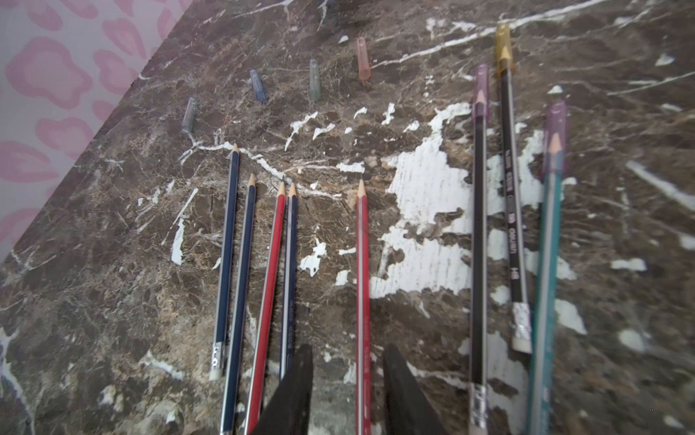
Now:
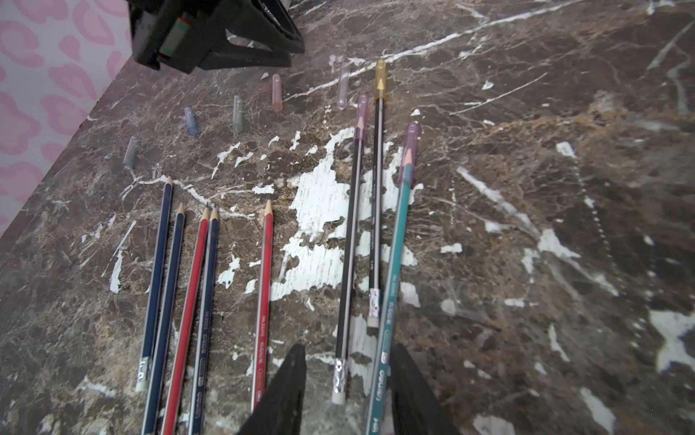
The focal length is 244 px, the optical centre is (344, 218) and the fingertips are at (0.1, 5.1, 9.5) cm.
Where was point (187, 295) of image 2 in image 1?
[266, 278]
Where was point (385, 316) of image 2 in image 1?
[544, 341]
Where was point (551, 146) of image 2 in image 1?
out of view
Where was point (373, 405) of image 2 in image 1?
out of view
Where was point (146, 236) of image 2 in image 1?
[211, 206]
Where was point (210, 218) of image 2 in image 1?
[288, 193]
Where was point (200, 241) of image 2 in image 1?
[278, 219]
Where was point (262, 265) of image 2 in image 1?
[361, 256]
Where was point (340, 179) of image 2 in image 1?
[453, 163]
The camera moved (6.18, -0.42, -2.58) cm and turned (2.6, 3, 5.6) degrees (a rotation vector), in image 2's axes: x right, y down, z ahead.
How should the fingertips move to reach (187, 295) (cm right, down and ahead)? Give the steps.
In image 1: (266, 278)
Lens distortion: small
With the camera's turn undone = (266, 278) rotated by (-2.6, -3, -5.6) degrees = (258, 299)
Shift in x = 258 − 187 = 71 px
Pixels from centre = 258 − 344 = -86 px
Depth = (focal length × move right − pixels from centre × move ahead) / shift = (244 × 6.18 − (-86) × (-2.58)) / 71 = (1507.92 − 221.88) / 71 = 1286.04 / 71 = 18.1 cm
Right of the camera ≈ -11.7 cm
Down from the camera ≈ 5.4 cm
From the fingertips = (right, down, depth) − fingertips = (-11.7, 5.4, 18.1) − (0.1, 5.1, 9.5) = (-11.8, 0.3, 8.6) cm
Between the fingers? no
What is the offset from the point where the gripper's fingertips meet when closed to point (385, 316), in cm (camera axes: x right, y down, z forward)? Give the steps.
In image 1: (544, 341)
Lens distortion: small
With the camera's turn undone = (544, 341) rotated by (-2.6, -3, -5.6) degrees = (539, 330)
Shift in x = 539 − 385 = 154 px
Pixels from centre = 539 − 344 = 195 px
Depth = (focal length × move right − pixels from centre × move ahead) / shift = (244 × 6.18 − 195 × (-2.58)) / 154 = (1507.92 − (-503.1)) / 154 = 2011.02 / 154 = 13.1 cm
Right of the camera ≈ 2.2 cm
Down from the camera ≈ 4.9 cm
From the fingertips = (right, down, depth) − fingertips = (2.2, 4.9, 13.1) − (0.1, 5.1, 9.5) = (2.1, -0.2, 3.6) cm
Between the fingers? no
